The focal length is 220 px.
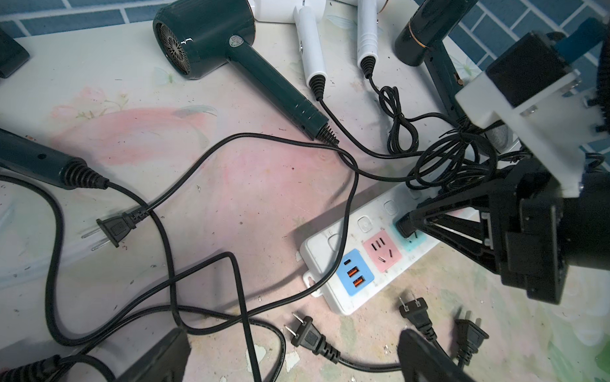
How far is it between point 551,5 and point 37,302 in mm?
810

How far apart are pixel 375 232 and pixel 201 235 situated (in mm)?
186

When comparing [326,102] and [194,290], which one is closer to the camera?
[194,290]

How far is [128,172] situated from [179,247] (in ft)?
0.325

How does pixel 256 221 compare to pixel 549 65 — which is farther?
pixel 256 221

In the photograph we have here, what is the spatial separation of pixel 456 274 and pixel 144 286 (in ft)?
1.148

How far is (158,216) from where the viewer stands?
0.222 meters

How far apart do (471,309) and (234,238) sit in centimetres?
29.0

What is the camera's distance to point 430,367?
72 mm

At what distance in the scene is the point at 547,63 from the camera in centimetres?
12.7

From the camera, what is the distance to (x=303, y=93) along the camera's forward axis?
1.115 ft

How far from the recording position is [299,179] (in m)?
0.279

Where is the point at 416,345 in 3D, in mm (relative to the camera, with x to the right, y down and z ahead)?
(40, 52, 79)

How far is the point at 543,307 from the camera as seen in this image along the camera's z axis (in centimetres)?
29.4

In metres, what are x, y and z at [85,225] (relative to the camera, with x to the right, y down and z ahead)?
(-0.213, 0.031, 0.203)

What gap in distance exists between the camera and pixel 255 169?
10.63 inches

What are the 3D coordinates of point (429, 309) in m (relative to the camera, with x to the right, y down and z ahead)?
(0.142, 0.127, 0.254)

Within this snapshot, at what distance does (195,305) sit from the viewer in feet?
0.652

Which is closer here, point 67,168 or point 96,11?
point 67,168

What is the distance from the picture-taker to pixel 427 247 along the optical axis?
0.251 m

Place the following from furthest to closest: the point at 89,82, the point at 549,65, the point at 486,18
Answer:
the point at 486,18 → the point at 89,82 → the point at 549,65

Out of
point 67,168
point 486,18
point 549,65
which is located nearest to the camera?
point 549,65

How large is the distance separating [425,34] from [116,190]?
0.488m
